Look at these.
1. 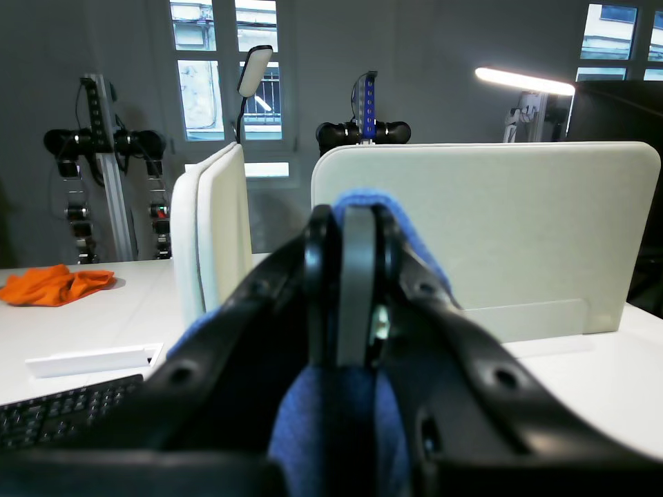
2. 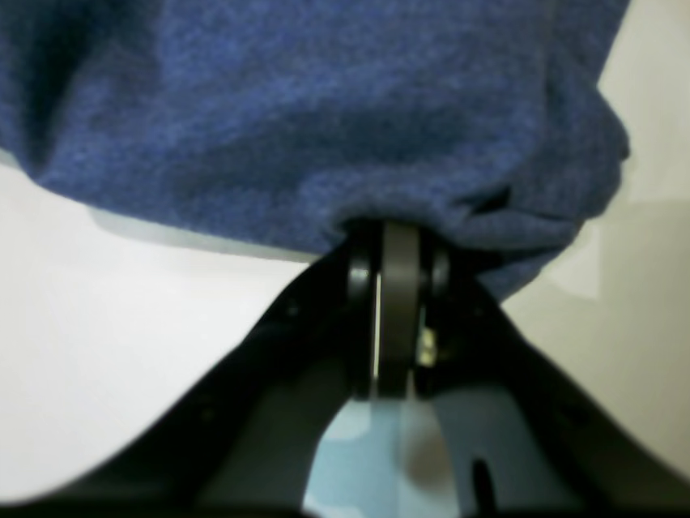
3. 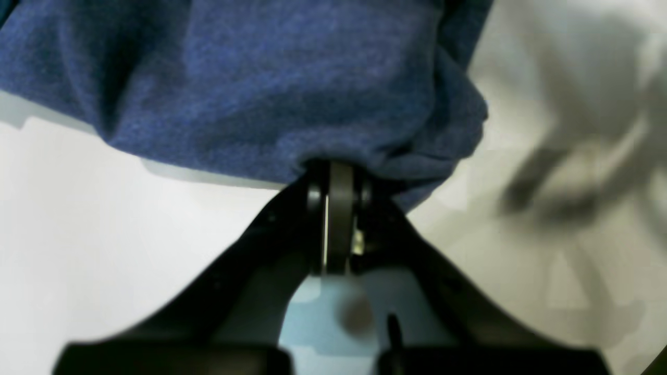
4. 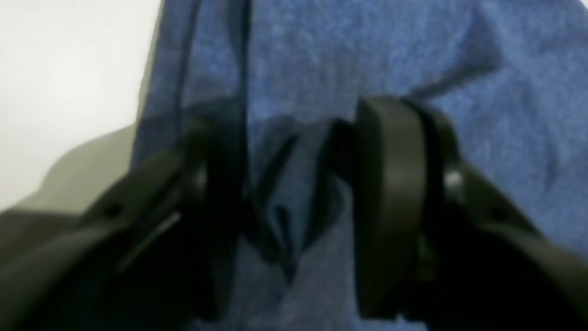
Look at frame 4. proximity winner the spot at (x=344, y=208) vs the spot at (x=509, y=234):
the spot at (x=509, y=234)
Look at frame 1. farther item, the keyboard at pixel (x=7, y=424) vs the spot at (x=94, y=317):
the spot at (x=94, y=317)
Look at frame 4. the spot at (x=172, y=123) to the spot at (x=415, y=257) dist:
0.06 metres
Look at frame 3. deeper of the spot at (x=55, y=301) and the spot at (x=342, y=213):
the spot at (x=55, y=301)
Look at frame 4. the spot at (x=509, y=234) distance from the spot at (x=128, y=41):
0.09 metres
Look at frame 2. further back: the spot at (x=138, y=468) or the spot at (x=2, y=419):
the spot at (x=2, y=419)
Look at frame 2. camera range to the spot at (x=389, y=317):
0.09 metres
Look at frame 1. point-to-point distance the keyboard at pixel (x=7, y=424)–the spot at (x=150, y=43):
2.35 metres
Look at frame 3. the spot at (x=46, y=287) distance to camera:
0.13 metres
